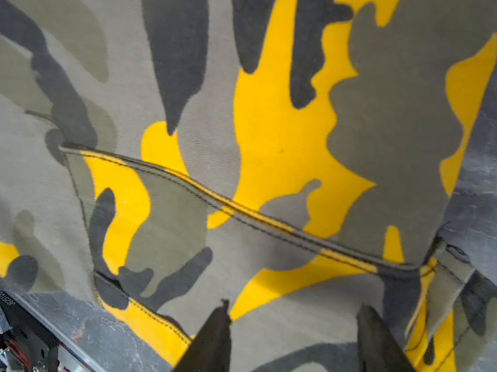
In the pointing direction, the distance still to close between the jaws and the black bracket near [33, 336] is 15.8 cm.
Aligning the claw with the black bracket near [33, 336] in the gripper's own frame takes 28.2 cm to the left and 23.9 cm down.
